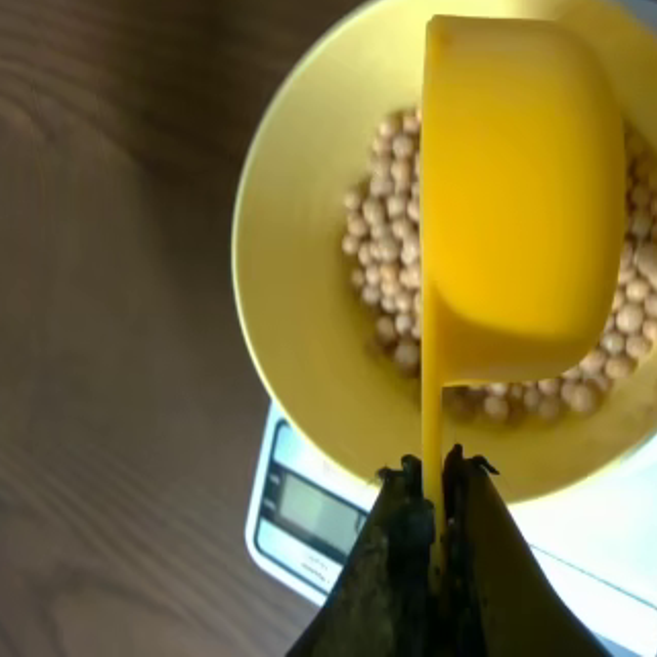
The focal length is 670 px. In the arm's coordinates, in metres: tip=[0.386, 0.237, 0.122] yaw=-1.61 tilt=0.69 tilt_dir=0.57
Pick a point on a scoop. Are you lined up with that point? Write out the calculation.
Scoop: at (520, 168)
Going straight down, the gripper lands at: (521, 478)
Error right in the picture ~ 0.016 m
Error up in the picture ~ 0.051 m
Picture right, in the arm's axes = (cos(yaw), sin(yaw)) = (cos(-1.61), sin(-1.61)) = (-0.039, -0.999)
Picture up, in the arm's axes = (-sin(yaw), cos(yaw)) = (0.999, -0.039)
Move = error right * picture right + error up * picture up = 0.016 * (-0.039, -0.999) + 0.051 * (0.999, -0.039) = (0.050, -0.018) m
New position = tip + move = (0.386, 0.237) + (0.050, -0.018) = (0.436, 0.219) m
Distance to move = sqrt(0.050**2 + (-0.018)**2) = 0.053 m
Lined up (within 0.02 m)? 0.053 >= 0.02, so no
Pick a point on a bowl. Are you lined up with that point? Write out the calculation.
Bowl: at (334, 383)
Going straight down, the gripper lands at: (521, 478)
Error right in the picture ~ -0.055 m
Error up in the picture ~ 0.019 m
Picture right, in the arm's axes = (cos(yaw), sin(yaw)) = (cos(-1.61), sin(-1.61)) = (-0.039, -0.999)
Picture up, in the arm's axes = (-sin(yaw), cos(yaw)) = (0.999, -0.039)
Move = error right * picture right + error up * picture up = -0.055 * (-0.039, -0.999) + 0.019 * (0.999, -0.039) = (0.021, 0.054) m
New position = tip + move = (0.386, 0.237) + (0.021, 0.054) = (0.407, 0.291) m
Distance to move = sqrt(0.021**2 + 0.054**2) = 0.058 m
Lined up (within 0.02 m)? 0.058 >= 0.02, so no
